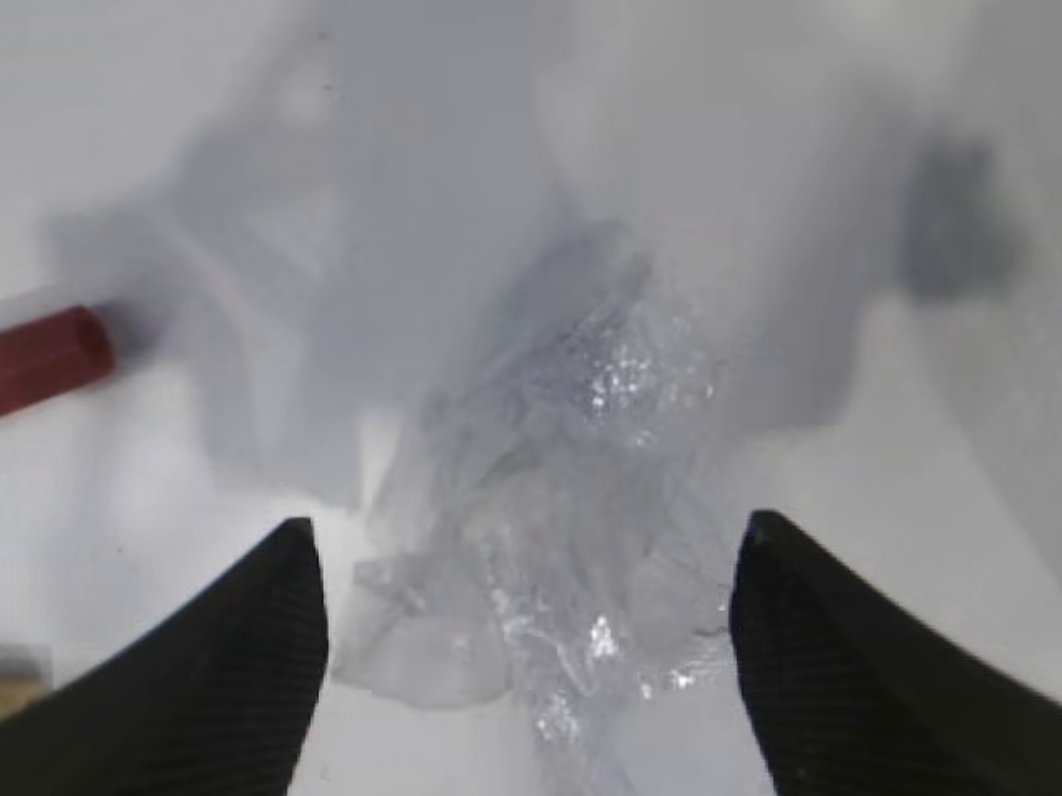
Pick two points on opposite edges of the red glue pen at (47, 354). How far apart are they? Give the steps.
Actual size ~ 1.2 cm
Endpoints: (36, 320), (61, 394)
Size in pixels = sqrt((61 - 36)**2 + (394 - 320)**2) = 78 px
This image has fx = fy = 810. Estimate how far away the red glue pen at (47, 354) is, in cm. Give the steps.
Depth = focal length * actual size / size in pixels = 810 * 1.2 / 78 = 12.5 cm
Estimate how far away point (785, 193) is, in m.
0.139
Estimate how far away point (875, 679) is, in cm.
7.9
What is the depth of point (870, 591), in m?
0.095
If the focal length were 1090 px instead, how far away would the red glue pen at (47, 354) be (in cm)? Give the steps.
Depth = focal length * actual size / size in pixels = 1090 * 1.2 / 78 = 16.8 cm
